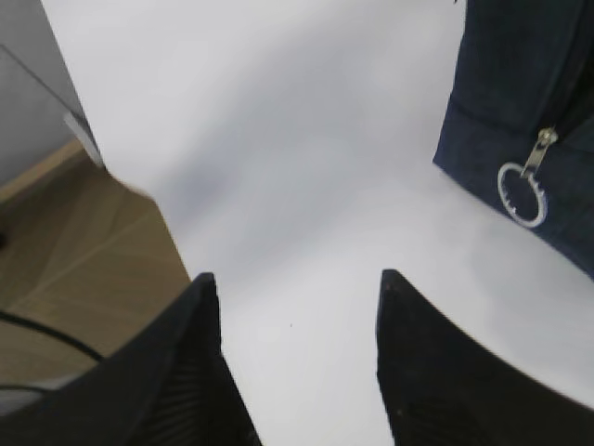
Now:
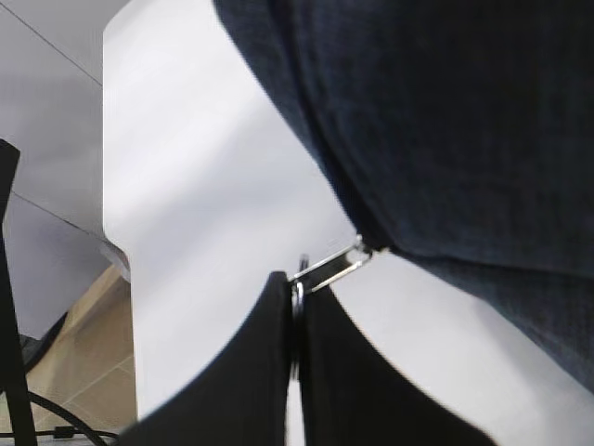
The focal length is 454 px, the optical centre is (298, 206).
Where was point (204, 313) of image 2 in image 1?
[257, 234]
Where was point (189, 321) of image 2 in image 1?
[243, 241]
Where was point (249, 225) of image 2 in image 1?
[282, 167]
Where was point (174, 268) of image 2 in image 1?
[213, 201]
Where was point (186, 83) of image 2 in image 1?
[170, 33]
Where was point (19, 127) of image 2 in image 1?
out of view
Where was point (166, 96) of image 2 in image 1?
[148, 43]
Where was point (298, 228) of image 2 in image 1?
[330, 169]
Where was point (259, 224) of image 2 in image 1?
[292, 166]
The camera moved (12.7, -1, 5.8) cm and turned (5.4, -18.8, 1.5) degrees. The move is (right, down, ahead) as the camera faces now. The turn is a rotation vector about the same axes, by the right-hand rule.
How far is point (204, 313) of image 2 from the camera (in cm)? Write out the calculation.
Match in image 1: (257, 234)
Lens distortion: small
Without the rotation = (257, 234) rotated by (-5.4, 18.8, -1.5) degrees = (410, 278)
Shift in x = 410 - 204 = 206 px
Pixels from centre = 410 - 298 = 112 px
Depth = (focal length * move right - pixels from centre * move ahead) / shift = (454 * 12.7 - 112 * 5.8) / 206 = (5765.8 - 649.6) / 206 = 5116.2 / 206 = 24.8 cm
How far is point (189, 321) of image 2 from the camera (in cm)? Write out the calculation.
Match in image 1: (243, 241)
Lens distortion: small
Without the rotation = (243, 241) rotated by (-5.4, 18.8, -1.5) degrees = (396, 285)
Shift in x = 396 - 189 = 207 px
Pixels from centre = 396 - 298 = 98 px
Depth = (focal length * move right - pixels from centre * move ahead) / shift = (454 * 12.7 - 98 * 5.8) / 207 = (5765.8 - 568.4) / 207 = 5197.4 / 207 = 25.1 cm
